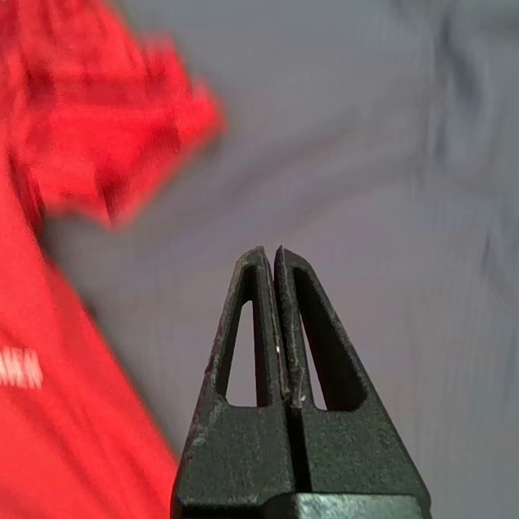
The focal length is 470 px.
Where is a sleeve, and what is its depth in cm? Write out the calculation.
Position in the image: (118, 114)
Edge pixels: (22, 110), (220, 117)
Apparent size = √((220 − 22)² + (117 − 110)²) = 198 px
Actual size ≈ 13.8 cm
Depth = focal length × actual size / apparent size = 470 × 13.8 / 198 = 32.8 cm
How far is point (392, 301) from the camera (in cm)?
31.0
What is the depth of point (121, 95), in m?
0.312
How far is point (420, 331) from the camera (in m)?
0.308
